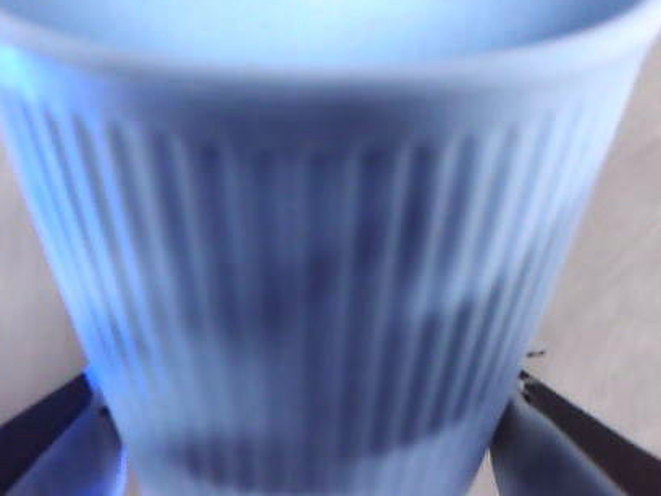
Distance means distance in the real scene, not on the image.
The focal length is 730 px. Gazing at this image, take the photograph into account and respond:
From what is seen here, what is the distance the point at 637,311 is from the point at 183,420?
271 millimetres

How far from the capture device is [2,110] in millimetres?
67

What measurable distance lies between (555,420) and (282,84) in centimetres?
7.5

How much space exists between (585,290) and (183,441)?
24.1cm

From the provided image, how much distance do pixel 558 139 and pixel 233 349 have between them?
3.6cm

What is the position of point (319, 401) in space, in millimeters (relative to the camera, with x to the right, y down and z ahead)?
(-1, 16, 77)

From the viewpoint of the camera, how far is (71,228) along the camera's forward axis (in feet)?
0.229

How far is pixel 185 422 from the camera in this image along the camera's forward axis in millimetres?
84

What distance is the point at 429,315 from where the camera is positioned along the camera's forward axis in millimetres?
71

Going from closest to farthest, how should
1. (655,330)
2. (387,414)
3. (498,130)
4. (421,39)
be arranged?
(498,130), (387,414), (421,39), (655,330)

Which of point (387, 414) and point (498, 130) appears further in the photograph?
point (387, 414)

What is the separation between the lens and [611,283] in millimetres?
303

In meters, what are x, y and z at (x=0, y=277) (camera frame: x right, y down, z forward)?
(-0.085, 0.007, 0.186)

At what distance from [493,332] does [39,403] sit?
6.7 centimetres

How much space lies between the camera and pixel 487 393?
8.9cm

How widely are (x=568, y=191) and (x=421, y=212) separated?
0.017m

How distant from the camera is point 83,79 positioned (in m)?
0.055

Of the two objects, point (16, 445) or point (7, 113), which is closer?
point (7, 113)

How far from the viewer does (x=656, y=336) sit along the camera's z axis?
320mm

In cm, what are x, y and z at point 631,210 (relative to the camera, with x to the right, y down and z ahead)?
(12.3, -1.5, 30.3)

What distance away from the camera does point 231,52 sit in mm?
115

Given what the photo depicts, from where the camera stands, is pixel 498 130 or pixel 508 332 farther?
pixel 508 332

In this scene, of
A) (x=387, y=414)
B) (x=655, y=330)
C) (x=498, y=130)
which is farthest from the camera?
(x=655, y=330)
